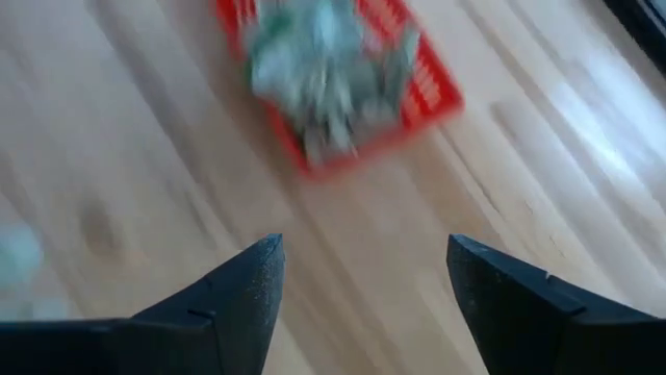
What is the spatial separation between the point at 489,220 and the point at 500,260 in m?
0.188

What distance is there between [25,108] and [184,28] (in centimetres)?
11.5

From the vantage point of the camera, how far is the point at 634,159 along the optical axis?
29.1cm

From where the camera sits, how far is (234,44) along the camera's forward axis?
25.0 centimetres

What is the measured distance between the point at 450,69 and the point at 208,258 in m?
0.236

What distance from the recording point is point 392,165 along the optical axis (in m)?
0.252

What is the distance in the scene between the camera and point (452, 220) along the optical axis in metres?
0.251

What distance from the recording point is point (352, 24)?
0.691 ft

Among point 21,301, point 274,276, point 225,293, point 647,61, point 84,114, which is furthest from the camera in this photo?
point 647,61

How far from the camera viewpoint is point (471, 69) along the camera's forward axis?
28.3 cm

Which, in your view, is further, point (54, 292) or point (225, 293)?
point (54, 292)

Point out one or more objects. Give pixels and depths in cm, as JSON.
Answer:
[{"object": "basket", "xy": [338, 77], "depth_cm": 21.4}]

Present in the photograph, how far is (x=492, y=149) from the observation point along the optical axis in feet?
0.885

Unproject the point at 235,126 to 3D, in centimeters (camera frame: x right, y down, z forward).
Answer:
(-7.2, -4.4, 23.7)

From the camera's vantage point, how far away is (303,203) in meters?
0.234

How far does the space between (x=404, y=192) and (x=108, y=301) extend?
0.204 m

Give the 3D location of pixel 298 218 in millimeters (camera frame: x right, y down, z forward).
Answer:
(-27, 20, 232)

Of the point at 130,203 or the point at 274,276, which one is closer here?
the point at 274,276
